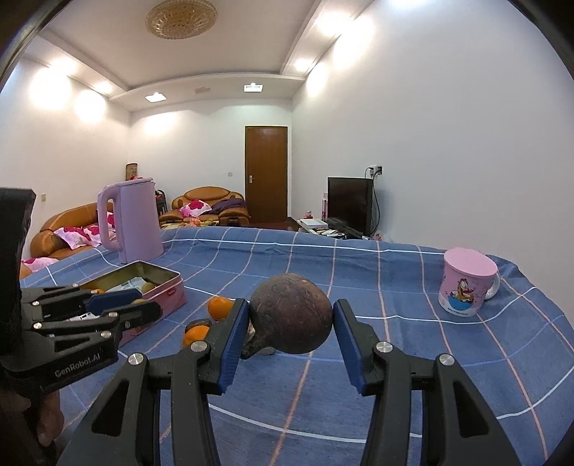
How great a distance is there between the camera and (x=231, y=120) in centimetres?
384.3

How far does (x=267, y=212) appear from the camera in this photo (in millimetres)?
4576

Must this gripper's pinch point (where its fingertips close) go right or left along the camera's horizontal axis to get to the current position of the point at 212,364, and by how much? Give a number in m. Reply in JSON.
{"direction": "left", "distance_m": 0.029}

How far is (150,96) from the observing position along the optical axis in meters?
2.837

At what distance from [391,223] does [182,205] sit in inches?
134.99

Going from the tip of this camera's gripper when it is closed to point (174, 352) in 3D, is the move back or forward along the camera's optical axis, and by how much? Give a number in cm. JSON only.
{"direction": "forward", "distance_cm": 8.0}

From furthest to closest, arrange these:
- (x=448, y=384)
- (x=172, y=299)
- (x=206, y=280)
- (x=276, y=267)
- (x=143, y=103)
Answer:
(x=143, y=103) → (x=276, y=267) → (x=206, y=280) → (x=172, y=299) → (x=448, y=384)

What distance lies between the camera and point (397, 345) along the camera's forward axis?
0.216 metres

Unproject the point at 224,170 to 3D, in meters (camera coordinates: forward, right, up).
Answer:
(4.088, -1.288, 1.515)

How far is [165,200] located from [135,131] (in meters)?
1.780

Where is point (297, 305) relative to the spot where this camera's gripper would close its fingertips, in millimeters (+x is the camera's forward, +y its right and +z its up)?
(-24, 3, 8)

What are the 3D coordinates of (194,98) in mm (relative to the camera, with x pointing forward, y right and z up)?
(3445, -1942, 3025)

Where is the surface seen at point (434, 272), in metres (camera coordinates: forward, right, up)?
(0.352, 0.278, -0.049)

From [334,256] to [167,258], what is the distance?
405mm

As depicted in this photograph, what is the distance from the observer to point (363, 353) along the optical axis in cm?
7.2

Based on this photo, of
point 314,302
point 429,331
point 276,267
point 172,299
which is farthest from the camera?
point 276,267

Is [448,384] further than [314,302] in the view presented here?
No

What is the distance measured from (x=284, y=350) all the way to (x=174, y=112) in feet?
16.424

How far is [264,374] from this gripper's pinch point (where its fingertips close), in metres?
0.116

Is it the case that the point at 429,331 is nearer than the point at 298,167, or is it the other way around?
the point at 429,331

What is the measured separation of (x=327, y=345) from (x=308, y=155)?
341.9cm

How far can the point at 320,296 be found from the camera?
11.2 cm

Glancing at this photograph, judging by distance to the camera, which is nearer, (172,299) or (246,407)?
(246,407)

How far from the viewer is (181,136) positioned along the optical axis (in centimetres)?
366.9

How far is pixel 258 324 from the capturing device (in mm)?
107

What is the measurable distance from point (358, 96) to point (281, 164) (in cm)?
285.1

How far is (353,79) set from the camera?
1638 mm
